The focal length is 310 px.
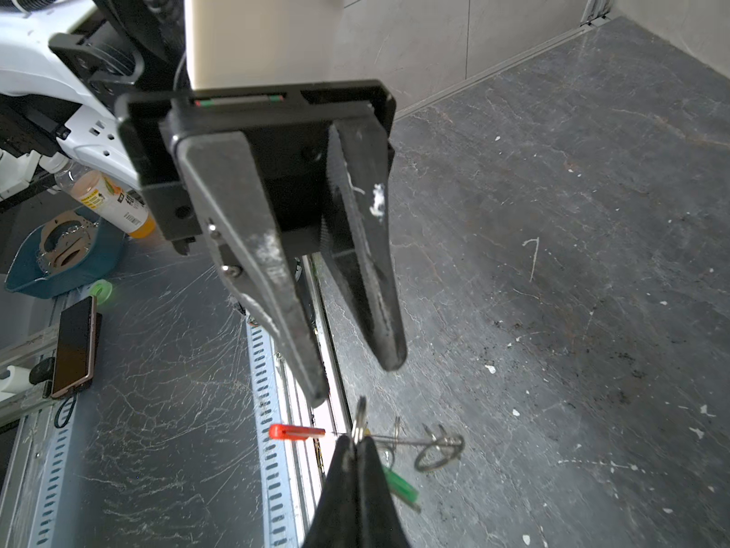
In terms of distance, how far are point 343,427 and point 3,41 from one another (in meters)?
0.46

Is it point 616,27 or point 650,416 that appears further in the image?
point 616,27

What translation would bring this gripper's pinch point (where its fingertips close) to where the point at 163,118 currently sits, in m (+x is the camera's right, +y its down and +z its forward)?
(-0.064, -0.100, 0.008)

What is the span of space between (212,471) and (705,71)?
0.94m

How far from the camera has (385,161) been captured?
0.11 metres

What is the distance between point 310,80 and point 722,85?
0.71 meters

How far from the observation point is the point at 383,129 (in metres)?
0.11

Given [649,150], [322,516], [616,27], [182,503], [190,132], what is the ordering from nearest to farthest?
[322,516]
[190,132]
[182,503]
[649,150]
[616,27]

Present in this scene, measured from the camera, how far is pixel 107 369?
534mm

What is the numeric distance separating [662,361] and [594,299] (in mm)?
88

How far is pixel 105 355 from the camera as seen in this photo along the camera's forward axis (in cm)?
54.9

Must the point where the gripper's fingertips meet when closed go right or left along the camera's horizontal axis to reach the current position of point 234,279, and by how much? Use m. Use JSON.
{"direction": "left", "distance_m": 0.050}

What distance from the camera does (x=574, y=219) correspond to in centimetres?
45.2

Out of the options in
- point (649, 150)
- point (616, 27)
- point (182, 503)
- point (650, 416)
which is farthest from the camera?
point (616, 27)

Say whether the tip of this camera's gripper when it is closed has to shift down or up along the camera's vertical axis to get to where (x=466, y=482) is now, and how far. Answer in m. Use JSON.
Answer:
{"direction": "down", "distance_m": 0.170}

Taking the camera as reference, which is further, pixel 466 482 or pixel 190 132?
pixel 466 482

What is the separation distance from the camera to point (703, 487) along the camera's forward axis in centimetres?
30.5

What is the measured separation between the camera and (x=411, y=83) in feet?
2.21

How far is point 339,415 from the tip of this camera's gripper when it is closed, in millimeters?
343

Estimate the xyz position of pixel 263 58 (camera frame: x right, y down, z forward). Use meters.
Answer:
(-0.033, -0.066, 0.100)

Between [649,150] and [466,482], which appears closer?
[466,482]

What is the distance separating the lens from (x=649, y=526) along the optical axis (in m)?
0.30

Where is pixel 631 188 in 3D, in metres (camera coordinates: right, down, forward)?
(0.382, -0.115, 0.451)

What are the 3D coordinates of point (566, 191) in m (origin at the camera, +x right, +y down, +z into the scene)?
(0.305, -0.117, 0.474)

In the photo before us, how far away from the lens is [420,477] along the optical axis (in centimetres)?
36.1

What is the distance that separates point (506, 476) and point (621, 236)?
331 millimetres

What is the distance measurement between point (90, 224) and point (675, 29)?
1.17m
